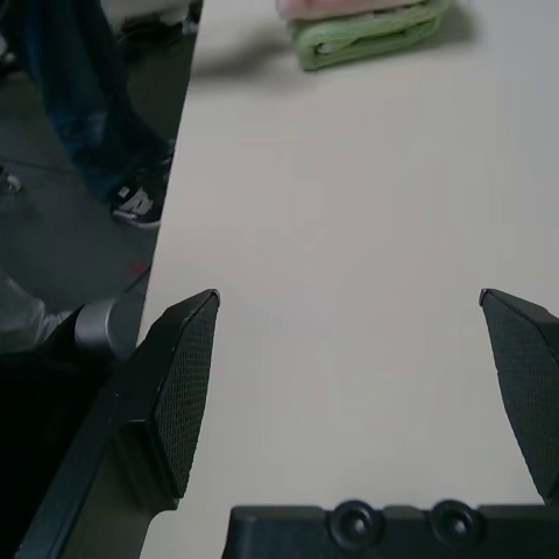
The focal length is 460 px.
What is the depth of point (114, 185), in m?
1.339
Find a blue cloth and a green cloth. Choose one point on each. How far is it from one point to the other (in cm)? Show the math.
Blue cloth: at (59, 40), depth ≈ 100.4 cm
Green cloth: at (337, 40), depth ≈ 44.9 cm
Difference across the image ≈ 65.3 cm
Depth difference = 100.4 - 44.9 = 55.5 cm
Straight-line distance = √(difference across the image² + depth difference²) = √(65.3² + 55.5²) = 85.7 cm
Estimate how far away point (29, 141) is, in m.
1.821
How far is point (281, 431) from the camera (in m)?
0.265
